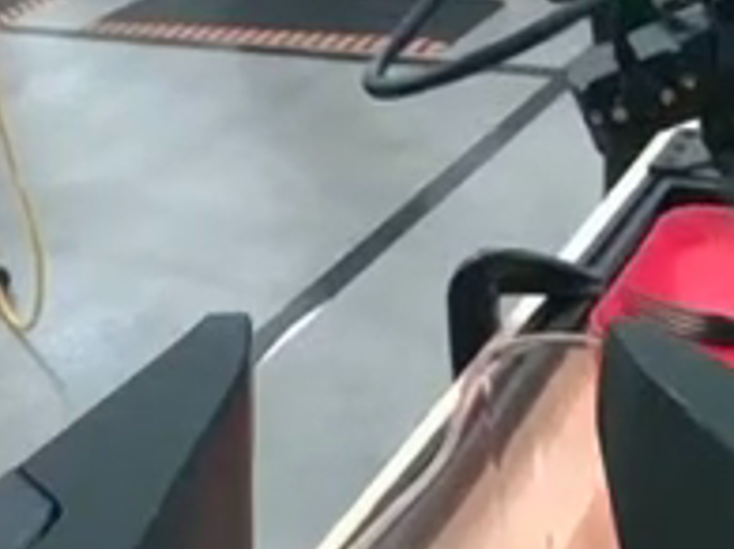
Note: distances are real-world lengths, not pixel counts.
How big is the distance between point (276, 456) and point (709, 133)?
155.7cm

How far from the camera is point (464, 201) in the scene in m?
2.628

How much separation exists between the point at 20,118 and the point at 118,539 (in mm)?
3555

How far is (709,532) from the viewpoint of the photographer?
0.085 meters

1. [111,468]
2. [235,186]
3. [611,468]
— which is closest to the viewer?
[111,468]

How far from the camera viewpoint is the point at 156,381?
9.0 cm

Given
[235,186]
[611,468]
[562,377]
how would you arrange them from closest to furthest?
[611,468], [562,377], [235,186]

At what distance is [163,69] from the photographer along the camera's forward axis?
3.644 m

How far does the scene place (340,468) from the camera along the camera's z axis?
75.30 inches

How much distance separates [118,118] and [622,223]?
2806 millimetres

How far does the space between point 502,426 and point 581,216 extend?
196.9cm

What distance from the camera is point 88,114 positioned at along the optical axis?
3380 mm

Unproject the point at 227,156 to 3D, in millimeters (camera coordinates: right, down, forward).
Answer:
(-350, -298, 3016)

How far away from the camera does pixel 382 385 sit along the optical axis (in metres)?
2.090

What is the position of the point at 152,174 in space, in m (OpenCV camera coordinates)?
(-0.533, -0.249, 2.989)

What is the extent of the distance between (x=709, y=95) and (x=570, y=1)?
0.206 feet

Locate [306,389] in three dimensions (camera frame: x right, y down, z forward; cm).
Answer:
(-10.6, 19.1, 210.8)

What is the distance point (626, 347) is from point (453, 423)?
463 mm

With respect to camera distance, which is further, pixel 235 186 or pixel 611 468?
pixel 235 186

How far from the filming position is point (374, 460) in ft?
6.256

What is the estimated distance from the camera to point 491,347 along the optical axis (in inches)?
23.69
